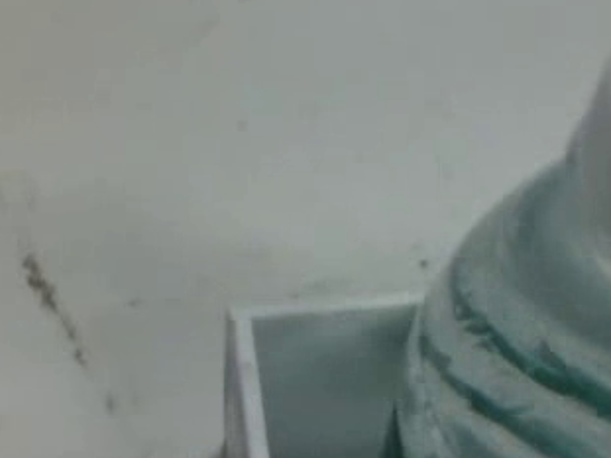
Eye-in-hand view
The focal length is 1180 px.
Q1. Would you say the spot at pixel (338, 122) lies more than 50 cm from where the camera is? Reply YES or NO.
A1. NO

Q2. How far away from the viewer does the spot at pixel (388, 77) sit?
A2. approximately 40.2 cm

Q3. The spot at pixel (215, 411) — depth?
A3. approximately 33.0 cm

